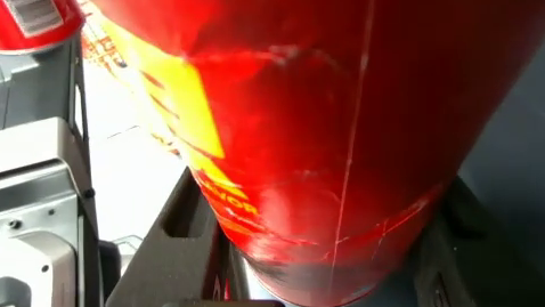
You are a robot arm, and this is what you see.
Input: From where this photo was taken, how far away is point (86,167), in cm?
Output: about 40.3 centimeters
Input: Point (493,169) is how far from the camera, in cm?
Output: about 19.5 centimeters
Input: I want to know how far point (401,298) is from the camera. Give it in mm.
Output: about 172 millimeters
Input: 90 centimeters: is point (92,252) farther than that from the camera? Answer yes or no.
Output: no
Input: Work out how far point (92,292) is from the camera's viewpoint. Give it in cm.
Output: about 33.8 centimeters
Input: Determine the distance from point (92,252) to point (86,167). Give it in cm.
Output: about 9.6 centimeters
